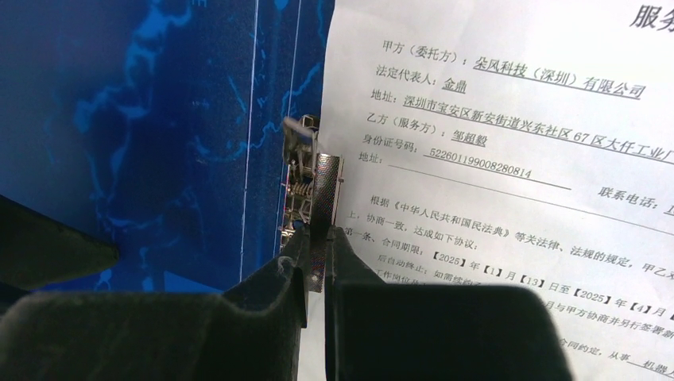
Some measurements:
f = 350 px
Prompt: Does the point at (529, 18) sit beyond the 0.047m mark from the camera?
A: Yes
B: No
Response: A

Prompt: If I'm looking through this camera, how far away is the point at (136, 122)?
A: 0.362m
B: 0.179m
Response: B

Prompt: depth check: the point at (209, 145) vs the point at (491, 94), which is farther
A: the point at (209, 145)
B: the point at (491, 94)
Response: A

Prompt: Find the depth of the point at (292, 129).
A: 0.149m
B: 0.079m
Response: A

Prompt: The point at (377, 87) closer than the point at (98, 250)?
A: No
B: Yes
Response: B

